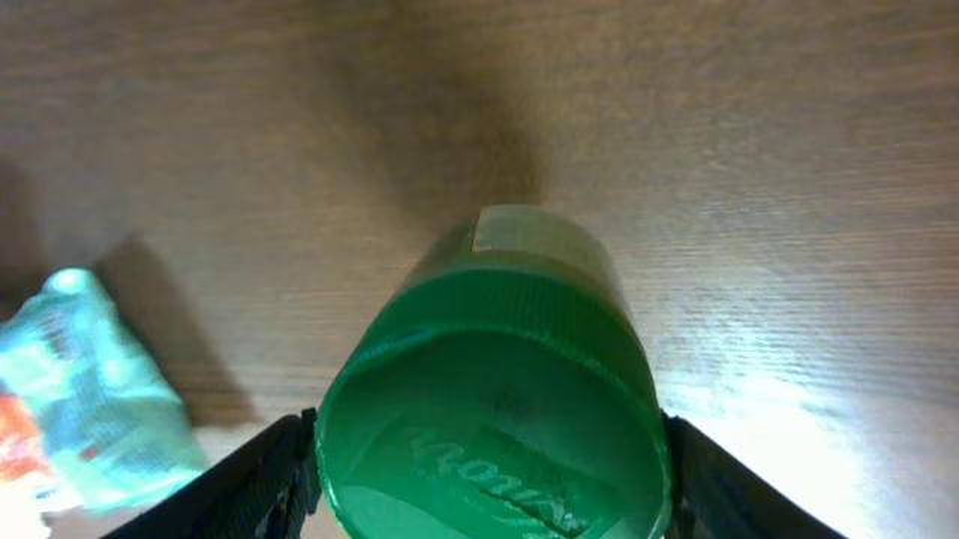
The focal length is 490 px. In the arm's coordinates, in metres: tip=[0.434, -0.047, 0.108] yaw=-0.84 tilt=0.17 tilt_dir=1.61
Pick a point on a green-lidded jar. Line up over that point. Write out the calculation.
Green-lidded jar: at (490, 439)
Where the gripper would land: (474, 446)
Gap right in the image ≈ 0.005 m
Gap up in the image ≈ 0.012 m
Image right, in the arm's axes = (cos(yaw), sin(yaw)) = (cos(-0.84), sin(-0.84)) = (0.667, -0.745)
Image up, in the arm's axes = (-sin(yaw), cos(yaw)) = (0.745, 0.667)
Move = gap right · image right + gap up · image up = 0.005 · (0.667, -0.745) + 0.012 · (0.745, 0.667) = (0.012, 0.004) m
Goal = tip + move = (0.434, -0.047) + (0.012, 0.004) = (0.446, -0.043) m
Distance to move = √(0.012² + 0.004²) = 0.013 m
Lined up before the move (within 0.02 m)? 0.013 < 0.02, so yes
